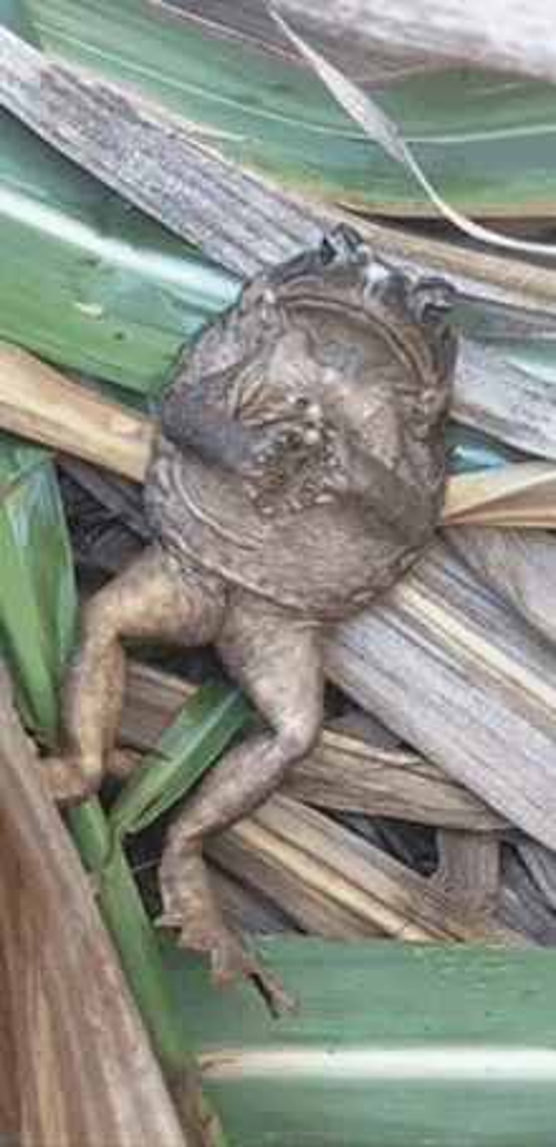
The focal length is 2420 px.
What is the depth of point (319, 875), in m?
0.604
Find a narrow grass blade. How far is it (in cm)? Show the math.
Position in the image: (180, 756)
Opposite edges: (114, 837), (233, 690)
Size in the image = √((233 - 114)² + (837 - 690)²) = 189 px
Actual size ≈ 4.6 cm
Depth = focal length × actual size / size in the image = 2420 × 4.6 / 189 = 58.9 cm
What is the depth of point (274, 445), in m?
0.564
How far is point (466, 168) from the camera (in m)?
0.591
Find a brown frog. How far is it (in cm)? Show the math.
Position in the image: (274, 531)
Opposite edges: (168, 925), (365, 243)
Size in the image = √((365 - 168)² + (925 - 243)²) = 710 px
Actual size ≈ 17.0 cm
Depth = focal length × actual size / size in the image = 2420 × 17.0 / 710 = 57.9 cm
